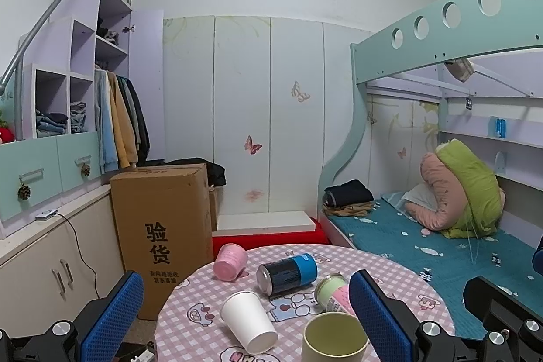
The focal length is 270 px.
If a person has spotted the pink-and-green canister, is looking rightward in the picture the right advice for finding the white paper cup at pixel <249, 322>?
Answer:
no
Suppose the camera were aimed squarely at the pink-and-green canister. Which way, right or left, should it pan to center the white paper cup at pixel <249, 322>?
Answer:
left
If a curtain were drawn across the photo starting from the left edge, would the cardboard box at pixel <163, 231> be hidden before the centre is?
Answer:
yes
Which way, right or left, should the robot turn its wrist to bring the cardboard box at pixel <163, 231> to the middle of the picture?
Answer:
left
